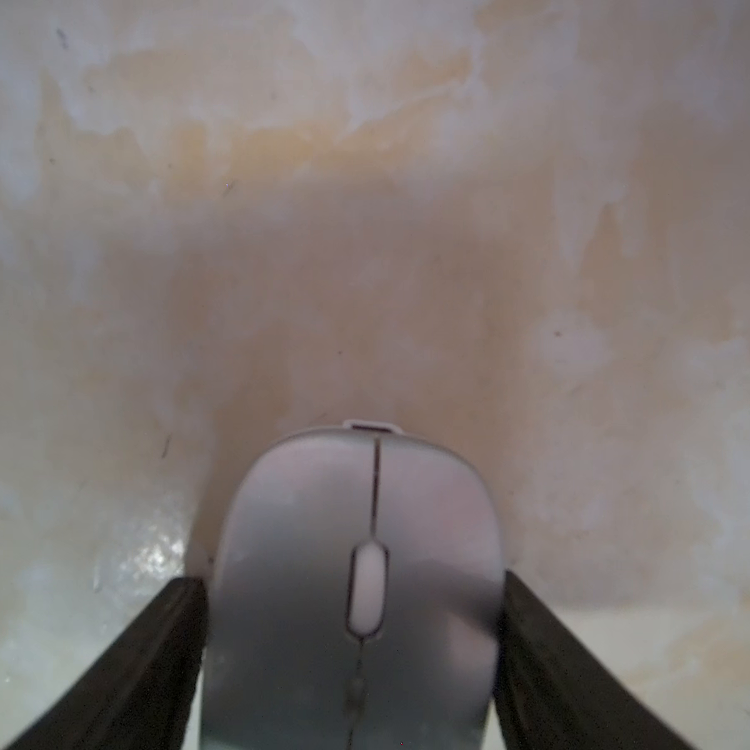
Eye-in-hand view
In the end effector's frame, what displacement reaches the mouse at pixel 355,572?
right 0.4 cm, up 2.2 cm, back 0.8 cm
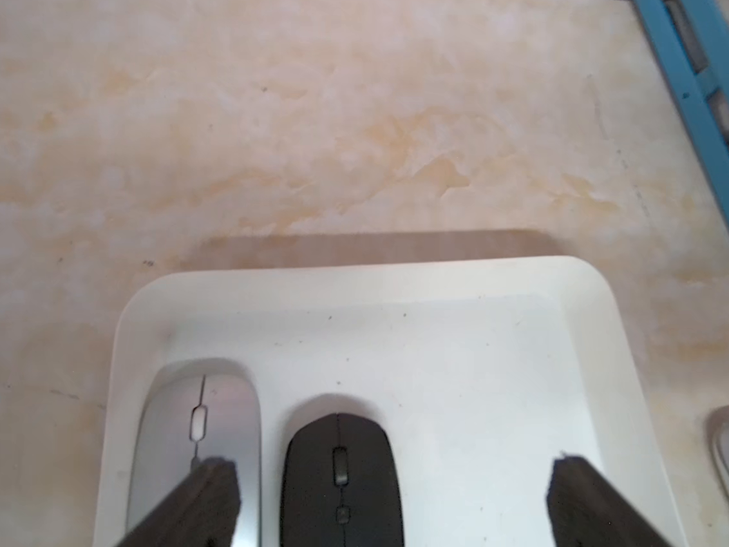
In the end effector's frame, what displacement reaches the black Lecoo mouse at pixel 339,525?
left 2.2 cm, down 11.1 cm, forward 5.9 cm
